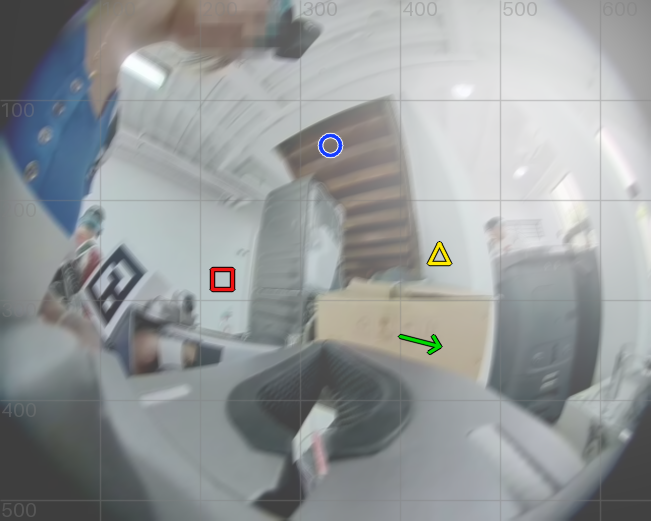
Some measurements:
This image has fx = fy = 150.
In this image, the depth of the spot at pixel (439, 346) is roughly 1 foot.
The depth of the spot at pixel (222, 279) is 7 feet.
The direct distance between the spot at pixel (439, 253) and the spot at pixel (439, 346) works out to 3 feet.
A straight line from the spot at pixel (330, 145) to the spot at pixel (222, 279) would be 8 feet long.
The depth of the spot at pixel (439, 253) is 3 feet.
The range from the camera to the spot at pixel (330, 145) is 5 feet.
